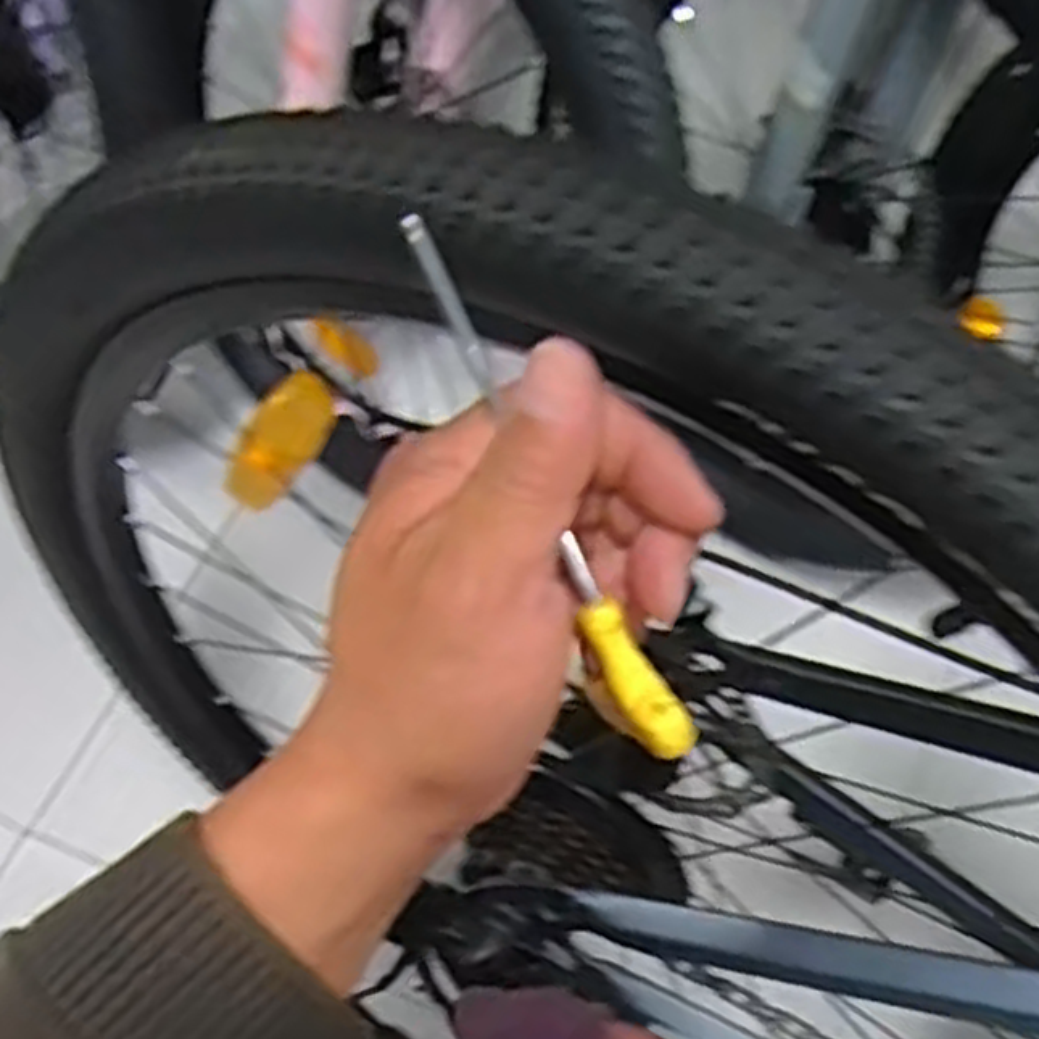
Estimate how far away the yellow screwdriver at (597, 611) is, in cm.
28.5
